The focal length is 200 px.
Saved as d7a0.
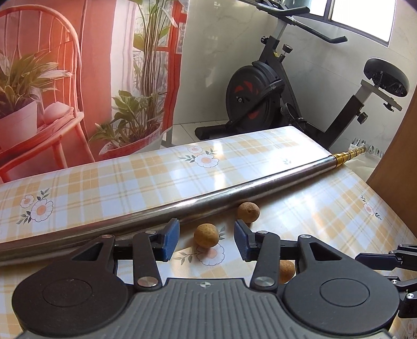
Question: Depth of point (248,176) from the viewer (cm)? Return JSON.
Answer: {"estimate_cm": 30.7}

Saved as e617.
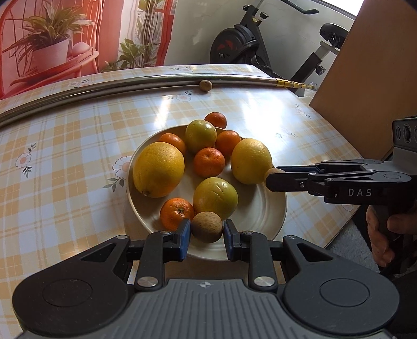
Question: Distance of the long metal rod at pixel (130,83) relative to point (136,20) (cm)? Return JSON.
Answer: {"estimate_cm": 59.5}

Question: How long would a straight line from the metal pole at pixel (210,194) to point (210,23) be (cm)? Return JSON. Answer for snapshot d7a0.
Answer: {"estimate_cm": 123.1}

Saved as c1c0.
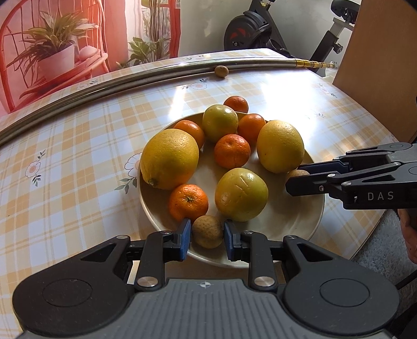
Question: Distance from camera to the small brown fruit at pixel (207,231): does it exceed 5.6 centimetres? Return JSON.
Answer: {"estimate": true}

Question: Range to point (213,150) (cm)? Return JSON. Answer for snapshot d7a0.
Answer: {"estimate_cm": 35.5}

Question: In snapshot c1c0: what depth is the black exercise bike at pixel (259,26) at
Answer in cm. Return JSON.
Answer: {"estimate_cm": 95.3}

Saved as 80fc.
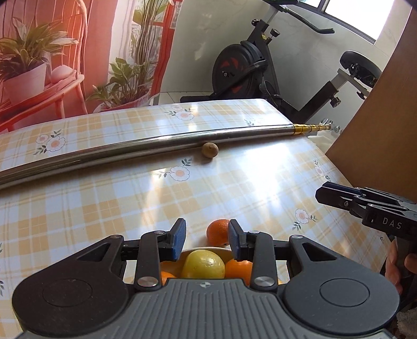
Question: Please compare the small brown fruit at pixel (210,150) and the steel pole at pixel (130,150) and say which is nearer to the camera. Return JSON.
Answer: {"estimate": "steel pole"}

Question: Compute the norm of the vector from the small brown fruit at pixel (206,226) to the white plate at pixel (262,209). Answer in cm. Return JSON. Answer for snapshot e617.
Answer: {"estimate_cm": 12.8}

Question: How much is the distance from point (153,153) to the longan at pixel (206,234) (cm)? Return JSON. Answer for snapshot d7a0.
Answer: {"estimate_cm": 18.6}

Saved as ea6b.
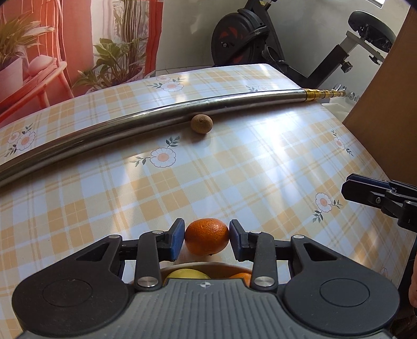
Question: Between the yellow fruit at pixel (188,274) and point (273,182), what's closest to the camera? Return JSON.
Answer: {"estimate": "yellow fruit at pixel (188,274)"}

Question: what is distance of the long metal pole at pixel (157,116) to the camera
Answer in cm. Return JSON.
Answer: {"estimate_cm": 23.1}

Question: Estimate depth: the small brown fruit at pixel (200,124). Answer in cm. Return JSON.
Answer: {"estimate_cm": 24.6}

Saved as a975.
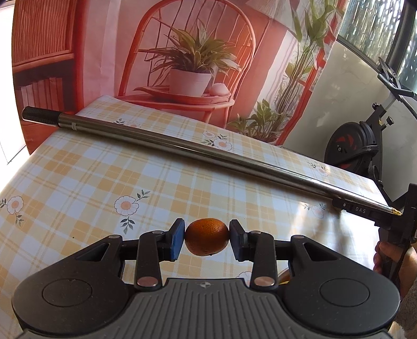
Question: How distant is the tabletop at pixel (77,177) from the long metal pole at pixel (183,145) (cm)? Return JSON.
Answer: {"estimate_cm": 17.0}

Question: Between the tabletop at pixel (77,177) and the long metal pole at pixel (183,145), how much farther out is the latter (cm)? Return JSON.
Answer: {"estimate_cm": 8.0}

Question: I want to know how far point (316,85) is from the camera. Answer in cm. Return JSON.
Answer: {"estimate_cm": 115.5}

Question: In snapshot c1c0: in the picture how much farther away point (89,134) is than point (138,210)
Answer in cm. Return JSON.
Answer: {"estimate_cm": 6.4}

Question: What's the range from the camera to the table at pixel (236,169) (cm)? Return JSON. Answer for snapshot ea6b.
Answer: {"estimate_cm": 23.6}

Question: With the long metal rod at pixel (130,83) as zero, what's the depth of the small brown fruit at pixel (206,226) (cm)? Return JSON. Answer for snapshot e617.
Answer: {"estimate_cm": -20.2}

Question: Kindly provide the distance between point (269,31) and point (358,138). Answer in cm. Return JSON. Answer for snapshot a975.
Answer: {"estimate_cm": 93.7}

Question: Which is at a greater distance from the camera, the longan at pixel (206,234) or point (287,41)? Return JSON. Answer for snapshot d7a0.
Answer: {"estimate": "point (287,41)"}

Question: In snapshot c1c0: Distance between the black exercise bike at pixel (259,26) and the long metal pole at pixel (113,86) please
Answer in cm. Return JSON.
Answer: {"estimate_cm": 109.2}

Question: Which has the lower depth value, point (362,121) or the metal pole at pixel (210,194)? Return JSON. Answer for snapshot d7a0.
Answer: {"estimate": "metal pole at pixel (210,194)"}

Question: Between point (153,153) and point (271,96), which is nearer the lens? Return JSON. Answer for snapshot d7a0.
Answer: {"estimate": "point (153,153)"}

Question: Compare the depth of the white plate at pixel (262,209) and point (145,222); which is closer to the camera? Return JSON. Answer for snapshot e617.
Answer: {"estimate": "point (145,222)"}

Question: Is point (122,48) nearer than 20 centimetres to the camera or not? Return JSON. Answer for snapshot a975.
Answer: {"estimate": false}

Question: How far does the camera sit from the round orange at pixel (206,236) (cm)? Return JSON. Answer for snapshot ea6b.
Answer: {"estimate_cm": 13.2}

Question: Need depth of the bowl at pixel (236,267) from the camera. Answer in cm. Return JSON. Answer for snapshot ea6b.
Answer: {"estimate_cm": 14.0}

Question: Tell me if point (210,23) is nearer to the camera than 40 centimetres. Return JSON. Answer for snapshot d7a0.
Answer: {"estimate": false}

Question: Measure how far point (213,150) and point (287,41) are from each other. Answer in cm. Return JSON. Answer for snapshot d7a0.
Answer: {"estimate_cm": 118.7}

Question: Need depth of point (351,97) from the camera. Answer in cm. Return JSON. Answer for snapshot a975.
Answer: {"estimate_cm": 114.5}

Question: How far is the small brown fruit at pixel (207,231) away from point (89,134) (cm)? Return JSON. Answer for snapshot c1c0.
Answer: {"estimate_cm": 22.6}

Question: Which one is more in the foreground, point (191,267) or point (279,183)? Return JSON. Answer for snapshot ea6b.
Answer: {"estimate": "point (191,267)"}

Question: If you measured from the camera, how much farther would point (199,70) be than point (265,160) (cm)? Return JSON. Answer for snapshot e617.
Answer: {"estimate_cm": 26.5}

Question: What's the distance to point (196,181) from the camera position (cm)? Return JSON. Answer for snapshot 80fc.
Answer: {"estimate_cm": 29.6}

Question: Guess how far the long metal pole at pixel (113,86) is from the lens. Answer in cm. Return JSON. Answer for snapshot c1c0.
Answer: {"estimate_cm": 30.3}

